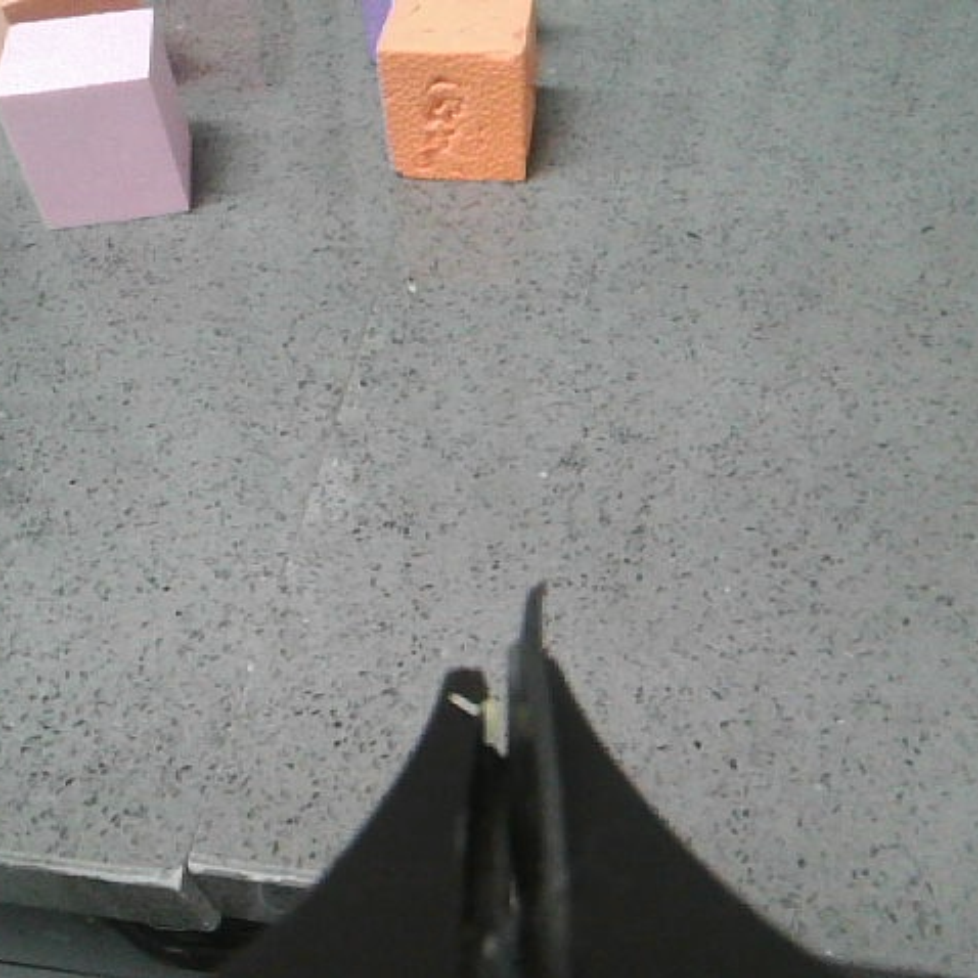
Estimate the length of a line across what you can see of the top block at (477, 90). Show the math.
Actual span: about 6.3 cm
Opposite edges: (381, 90), (532, 90)
Span in pixels = 532 - 381 = 151 px
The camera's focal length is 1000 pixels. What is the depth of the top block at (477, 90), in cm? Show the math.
Distance = focal length * actual span / span in pixels = 1000 * 6.3 / 151 = 41.7 cm
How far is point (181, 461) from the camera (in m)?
0.347
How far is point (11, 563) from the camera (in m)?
0.322
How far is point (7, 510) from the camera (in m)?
0.336
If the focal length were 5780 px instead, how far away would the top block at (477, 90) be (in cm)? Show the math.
Distance = focal length * actual span / span in pixels = 5780 * 6.3 / 151 = 241.2 cm
